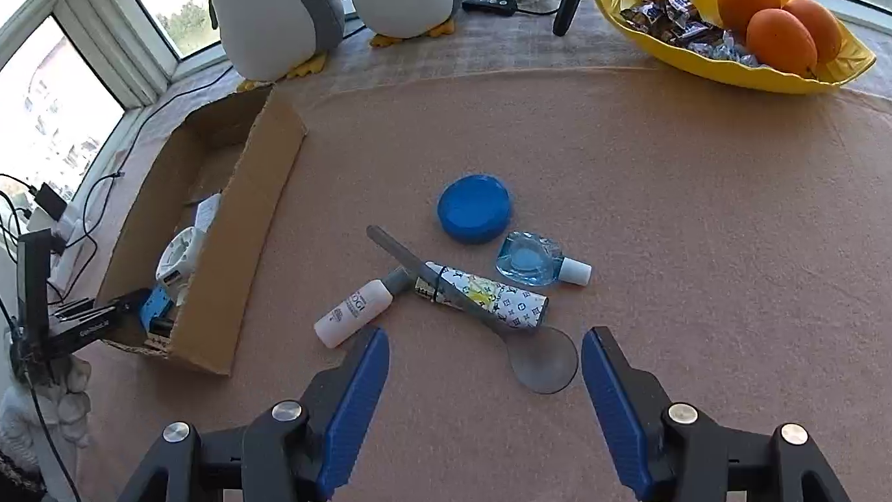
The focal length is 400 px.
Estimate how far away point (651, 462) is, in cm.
6.4
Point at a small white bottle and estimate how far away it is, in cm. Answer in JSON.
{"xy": [352, 308], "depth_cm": 24.1}
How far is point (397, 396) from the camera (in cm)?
22.6
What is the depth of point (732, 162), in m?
0.262
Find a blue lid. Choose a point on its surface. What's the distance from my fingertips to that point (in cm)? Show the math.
Where the fingertips would meet: at (486, 342), depth ≈ 12.9 cm
Blue lid: at (474, 208), depth ≈ 26.9 cm
Ahead = object depth - fingertip depth = 26.9 - 12.9 = 14.0 cm
Right of the fingertips ≈ -0.7 cm
Down from the fingertips ≈ -5.2 cm
Straight-line distance = √(ahead² + right² + down²) = √(14.0² + (-0.7)² + (-5.2)²) = 15.0 cm
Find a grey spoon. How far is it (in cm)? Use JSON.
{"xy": [534, 360], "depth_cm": 21.8}
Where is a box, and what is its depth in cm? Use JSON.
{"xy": [248, 195], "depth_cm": 28.4}
